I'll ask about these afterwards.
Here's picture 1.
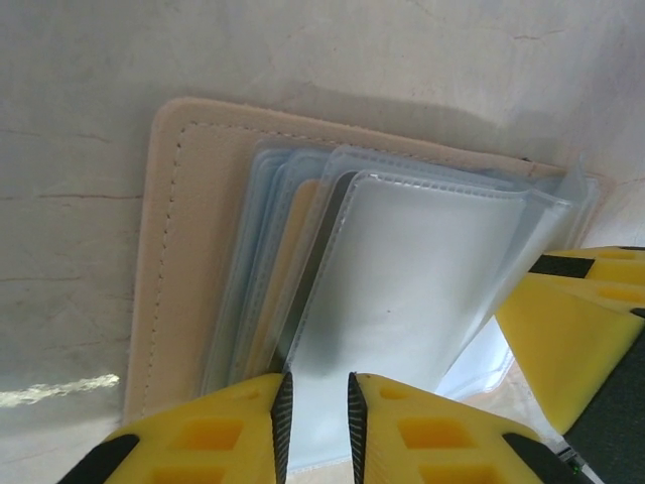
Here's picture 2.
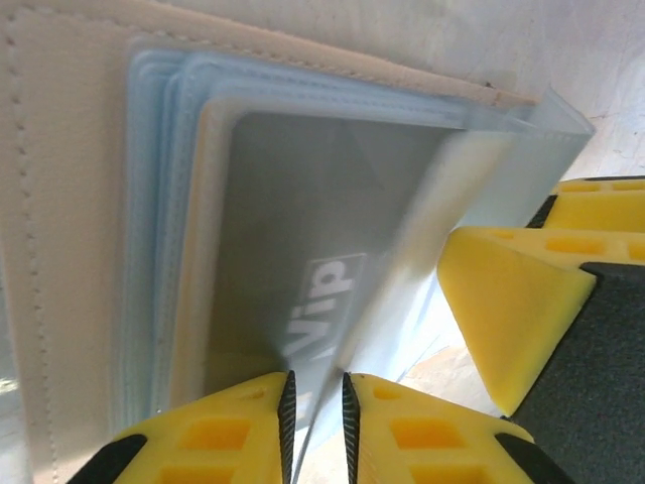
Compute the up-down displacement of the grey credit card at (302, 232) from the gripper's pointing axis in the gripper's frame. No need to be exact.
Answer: up by 0.04m
